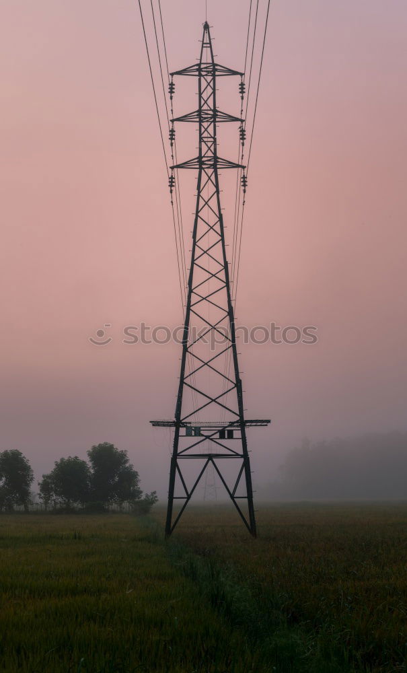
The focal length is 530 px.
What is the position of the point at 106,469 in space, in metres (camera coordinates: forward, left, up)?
(71.44, 13.18, -18.07)

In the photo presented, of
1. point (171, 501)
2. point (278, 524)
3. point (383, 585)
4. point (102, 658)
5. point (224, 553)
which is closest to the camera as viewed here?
point (102, 658)

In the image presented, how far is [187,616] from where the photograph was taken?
887 centimetres

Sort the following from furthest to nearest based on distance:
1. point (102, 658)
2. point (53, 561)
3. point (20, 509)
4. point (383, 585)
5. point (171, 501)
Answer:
point (20, 509) → point (171, 501) → point (53, 561) → point (383, 585) → point (102, 658)

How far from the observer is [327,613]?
9812mm

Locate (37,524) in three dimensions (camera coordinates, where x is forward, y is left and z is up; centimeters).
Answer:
(3912, 1238, -1401)

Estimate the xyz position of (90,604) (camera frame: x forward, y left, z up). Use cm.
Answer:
(978, 210, -498)

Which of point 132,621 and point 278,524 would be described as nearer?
point 132,621

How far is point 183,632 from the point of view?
812 cm

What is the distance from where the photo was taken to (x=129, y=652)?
7215mm

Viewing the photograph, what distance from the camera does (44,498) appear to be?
225ft

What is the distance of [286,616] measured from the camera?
978cm

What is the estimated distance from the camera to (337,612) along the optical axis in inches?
389

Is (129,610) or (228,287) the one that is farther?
(228,287)

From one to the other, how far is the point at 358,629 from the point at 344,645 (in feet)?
3.09

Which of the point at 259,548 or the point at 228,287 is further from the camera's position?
the point at 228,287

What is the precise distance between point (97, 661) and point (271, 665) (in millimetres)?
2347

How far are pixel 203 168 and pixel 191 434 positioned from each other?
13770 millimetres

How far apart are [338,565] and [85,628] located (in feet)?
29.9

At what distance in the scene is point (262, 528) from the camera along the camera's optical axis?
31531 mm

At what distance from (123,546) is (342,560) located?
8.70 meters

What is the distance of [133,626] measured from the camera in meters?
8.26

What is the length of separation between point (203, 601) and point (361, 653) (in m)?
3.21
